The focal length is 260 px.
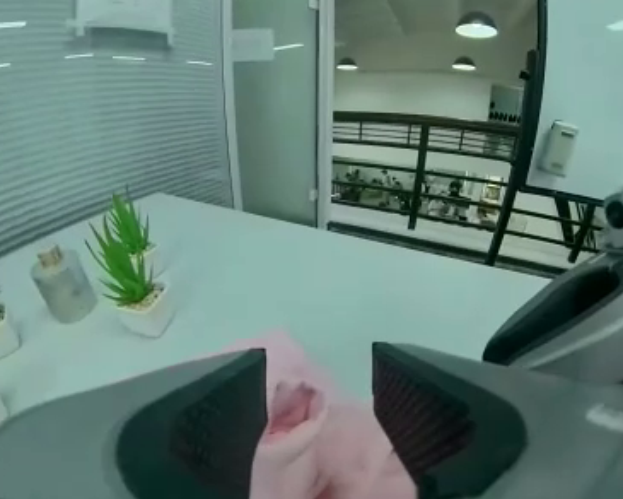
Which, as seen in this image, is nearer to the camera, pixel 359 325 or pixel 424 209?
pixel 359 325

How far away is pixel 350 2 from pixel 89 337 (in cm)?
576.1

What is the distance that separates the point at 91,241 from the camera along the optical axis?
43.8 centimetres

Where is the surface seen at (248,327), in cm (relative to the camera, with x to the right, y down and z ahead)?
(-7.0, 8.8, 28.1)

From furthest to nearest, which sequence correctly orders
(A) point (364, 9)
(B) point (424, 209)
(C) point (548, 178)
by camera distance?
(A) point (364, 9) → (B) point (424, 209) → (C) point (548, 178)

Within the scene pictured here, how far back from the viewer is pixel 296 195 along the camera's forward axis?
1.870 metres

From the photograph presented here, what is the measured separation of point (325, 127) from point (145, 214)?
153.3cm

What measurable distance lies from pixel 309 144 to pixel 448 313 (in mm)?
1735

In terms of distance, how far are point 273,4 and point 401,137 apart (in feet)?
4.312

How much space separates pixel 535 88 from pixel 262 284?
690mm

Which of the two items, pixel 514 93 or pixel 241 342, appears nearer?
pixel 241 342

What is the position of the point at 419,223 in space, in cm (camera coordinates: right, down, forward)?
(93.3, -22.0, 212.9)

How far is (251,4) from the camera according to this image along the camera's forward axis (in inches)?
40.29

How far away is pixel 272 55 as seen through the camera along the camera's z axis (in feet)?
4.300

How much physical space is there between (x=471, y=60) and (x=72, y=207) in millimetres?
5895

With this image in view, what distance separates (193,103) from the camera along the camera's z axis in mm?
804

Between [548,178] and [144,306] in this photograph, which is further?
[548,178]

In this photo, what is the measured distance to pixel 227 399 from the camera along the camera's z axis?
0.070 meters

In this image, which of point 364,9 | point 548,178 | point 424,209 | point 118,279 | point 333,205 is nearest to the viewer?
point 118,279

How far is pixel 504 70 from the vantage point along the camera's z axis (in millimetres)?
3568

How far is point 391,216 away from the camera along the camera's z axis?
225.0 cm

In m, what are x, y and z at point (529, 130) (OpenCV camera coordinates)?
(0.503, -0.261, 0.446)

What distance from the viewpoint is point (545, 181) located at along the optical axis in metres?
0.482
